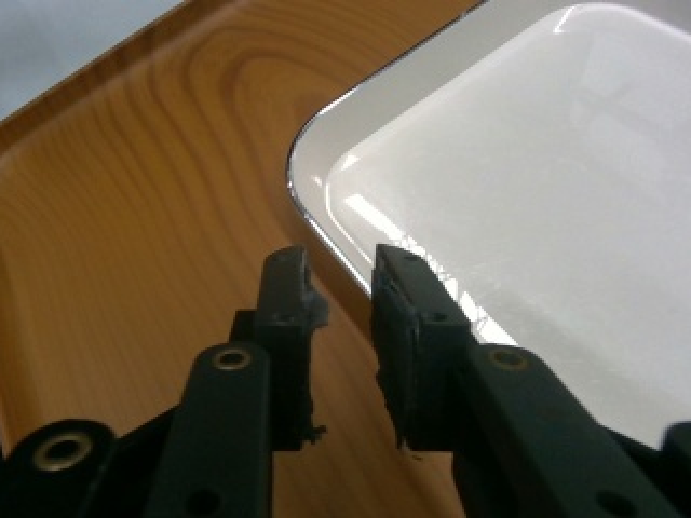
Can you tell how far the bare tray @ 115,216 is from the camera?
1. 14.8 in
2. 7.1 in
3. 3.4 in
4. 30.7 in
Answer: 2
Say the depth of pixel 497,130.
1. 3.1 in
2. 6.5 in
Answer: 2
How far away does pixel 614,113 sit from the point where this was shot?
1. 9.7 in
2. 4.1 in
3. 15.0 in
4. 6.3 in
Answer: 4
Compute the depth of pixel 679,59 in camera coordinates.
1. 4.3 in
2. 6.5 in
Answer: 2
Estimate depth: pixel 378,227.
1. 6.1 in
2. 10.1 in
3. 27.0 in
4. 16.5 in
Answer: 1
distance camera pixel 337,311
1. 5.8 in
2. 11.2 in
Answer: 1
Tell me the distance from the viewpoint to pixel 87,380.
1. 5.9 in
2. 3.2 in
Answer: 1
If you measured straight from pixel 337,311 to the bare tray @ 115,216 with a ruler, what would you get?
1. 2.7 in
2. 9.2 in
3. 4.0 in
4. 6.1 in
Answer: 3
